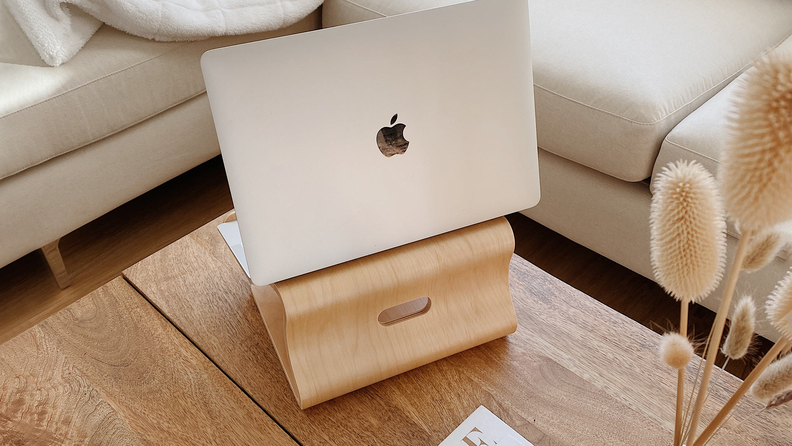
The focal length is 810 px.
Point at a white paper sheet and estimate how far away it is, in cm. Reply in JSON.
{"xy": [484, 432], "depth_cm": 73.3}
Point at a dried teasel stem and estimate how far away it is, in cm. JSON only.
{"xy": [718, 330], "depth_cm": 52.6}
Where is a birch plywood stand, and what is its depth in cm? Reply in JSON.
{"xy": [390, 309], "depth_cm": 83.3}
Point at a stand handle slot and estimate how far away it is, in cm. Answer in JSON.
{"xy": [405, 311], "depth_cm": 82.7}
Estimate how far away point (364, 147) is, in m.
0.715
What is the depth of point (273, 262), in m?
0.718
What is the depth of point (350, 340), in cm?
77.5
